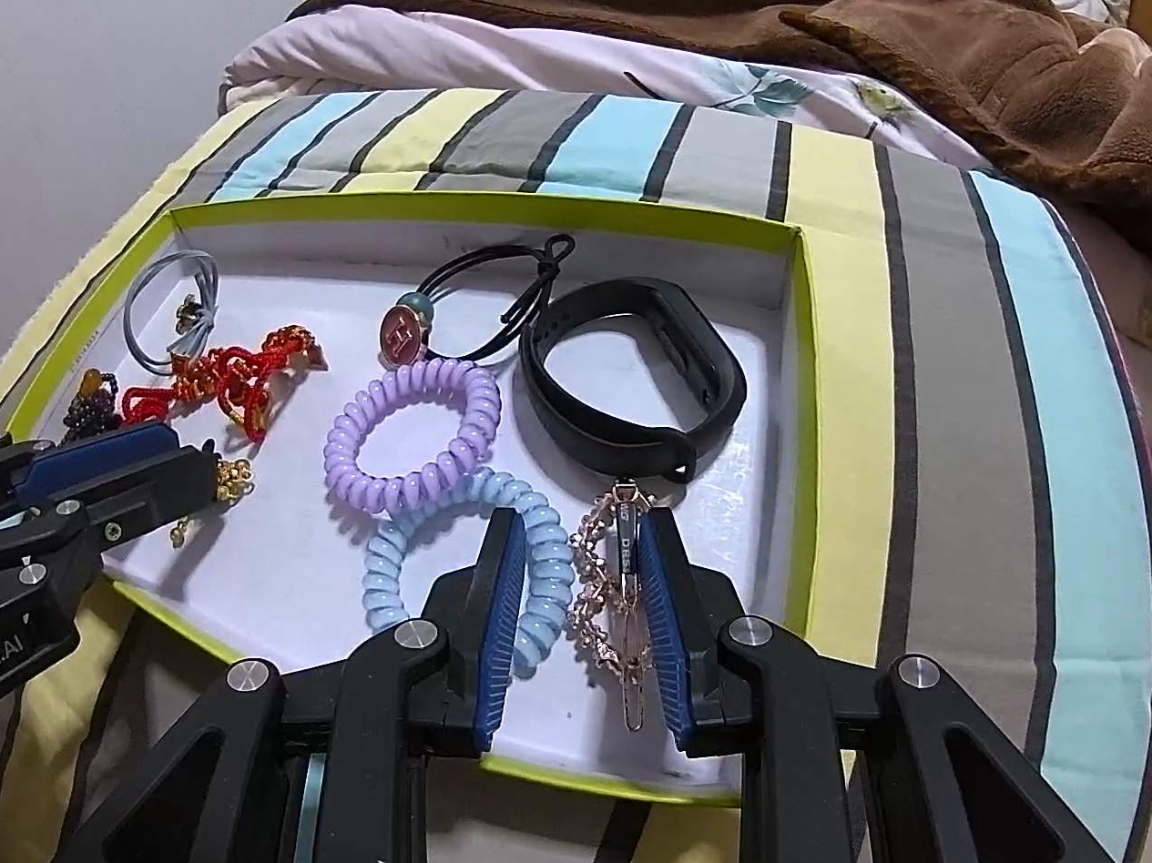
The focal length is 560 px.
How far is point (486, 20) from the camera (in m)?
0.492
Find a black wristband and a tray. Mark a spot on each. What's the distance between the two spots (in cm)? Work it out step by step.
Black wristband: at (614, 447), depth ≈ 13.3 cm
Tray: at (264, 578), depth ≈ 13.3 cm
Difference across the image ≈ 10.4 cm
Depth difference = 13.3 - 13.3 = 0.0 cm
Straight-line distance = √(difference across the image² + depth difference²) = √(10.4² + 0.0²) = 10.4 cm
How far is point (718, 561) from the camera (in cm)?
13.0
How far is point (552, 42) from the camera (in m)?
0.419
